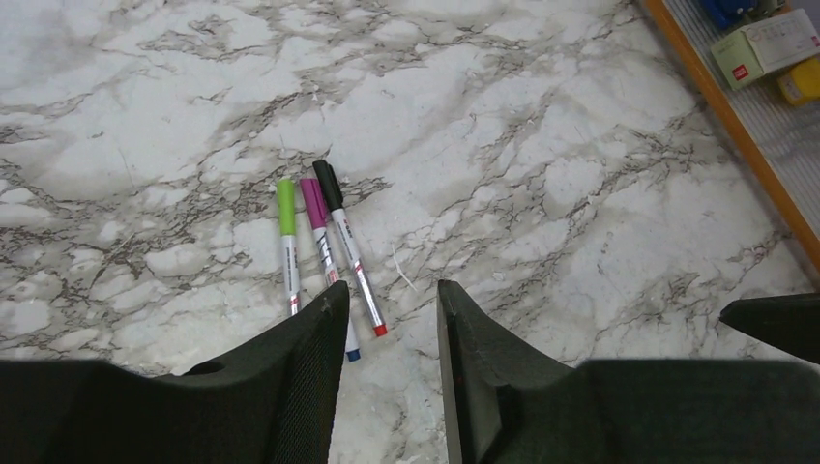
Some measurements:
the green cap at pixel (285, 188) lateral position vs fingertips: left 0.086 metres
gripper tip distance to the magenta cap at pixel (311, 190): 0.188 metres
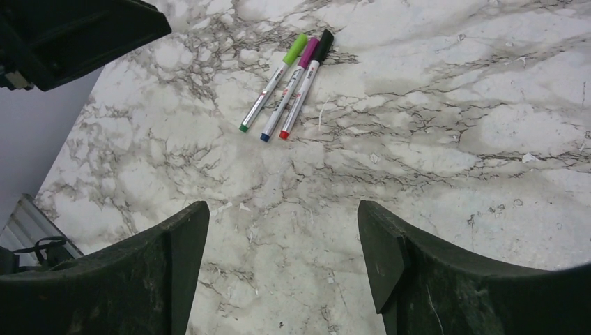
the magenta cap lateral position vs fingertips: right 0.021 metres
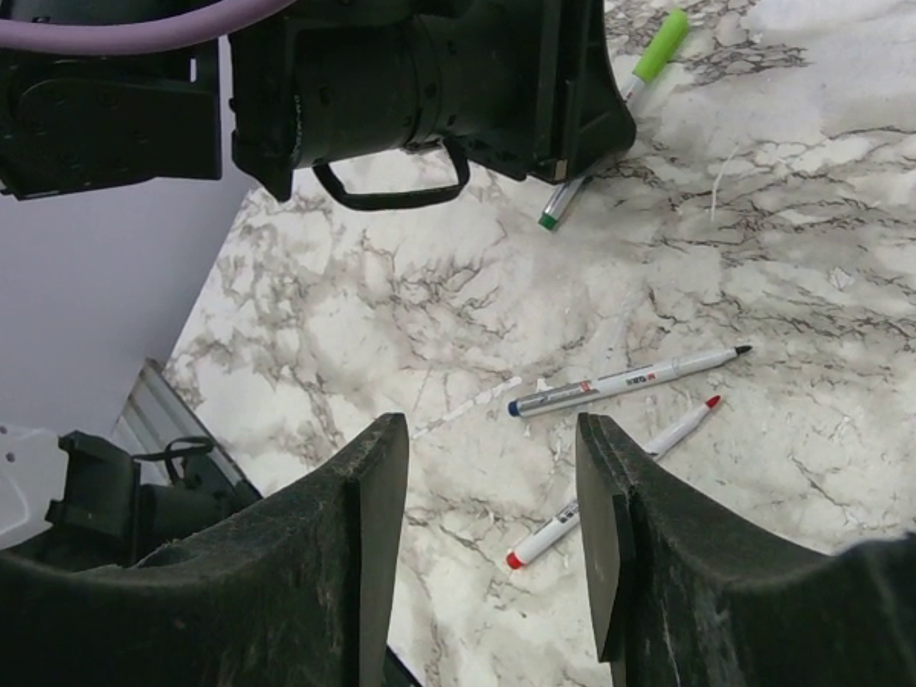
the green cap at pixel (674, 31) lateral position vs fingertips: right 0.094 metres
